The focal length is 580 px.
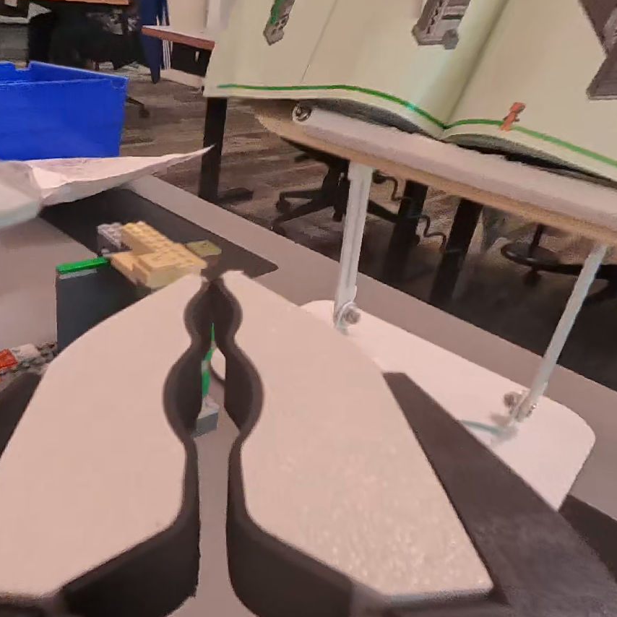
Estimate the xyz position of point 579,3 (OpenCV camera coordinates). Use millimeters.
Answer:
(114, -133, 279)

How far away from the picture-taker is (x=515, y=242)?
2984 mm

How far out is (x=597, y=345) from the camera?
212.1cm

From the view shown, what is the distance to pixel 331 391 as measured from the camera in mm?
94

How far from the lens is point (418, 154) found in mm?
316

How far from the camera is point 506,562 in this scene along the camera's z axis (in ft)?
0.233

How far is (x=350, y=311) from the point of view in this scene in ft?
1.492

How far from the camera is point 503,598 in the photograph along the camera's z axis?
6.7cm

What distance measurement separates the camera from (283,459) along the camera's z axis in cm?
8.0

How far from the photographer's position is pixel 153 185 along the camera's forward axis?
2.362ft
